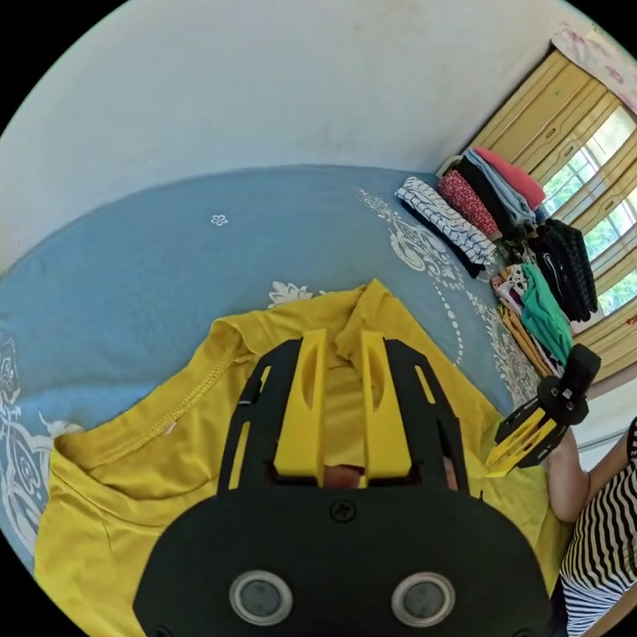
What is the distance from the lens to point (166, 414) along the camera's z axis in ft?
0.57

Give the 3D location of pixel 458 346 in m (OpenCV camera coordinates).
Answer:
(0.271, 0.051, 0.382)

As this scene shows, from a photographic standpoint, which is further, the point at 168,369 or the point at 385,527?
the point at 168,369

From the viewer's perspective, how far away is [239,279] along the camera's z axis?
0.923 feet

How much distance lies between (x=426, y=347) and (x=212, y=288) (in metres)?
0.32

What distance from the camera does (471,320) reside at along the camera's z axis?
0.45m

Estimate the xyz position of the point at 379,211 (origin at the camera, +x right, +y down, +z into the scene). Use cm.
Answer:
(15.1, -27.9, 53.6)

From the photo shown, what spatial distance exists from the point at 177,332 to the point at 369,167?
82.7 cm

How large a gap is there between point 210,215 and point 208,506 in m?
0.38

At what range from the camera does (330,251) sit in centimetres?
37.6

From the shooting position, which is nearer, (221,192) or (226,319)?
(226,319)

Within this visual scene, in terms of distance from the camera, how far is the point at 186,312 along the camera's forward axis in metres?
0.23

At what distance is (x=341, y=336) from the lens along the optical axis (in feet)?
0.92

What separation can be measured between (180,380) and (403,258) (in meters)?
0.46

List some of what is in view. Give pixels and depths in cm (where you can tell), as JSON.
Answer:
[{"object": "yellow short sleeve shirt", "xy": [155, 463]}, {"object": "blue bed sheet", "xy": [155, 270], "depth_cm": 24.3}]

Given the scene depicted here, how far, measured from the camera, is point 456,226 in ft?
1.84

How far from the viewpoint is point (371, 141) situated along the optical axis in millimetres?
614

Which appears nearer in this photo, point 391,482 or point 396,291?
point 391,482
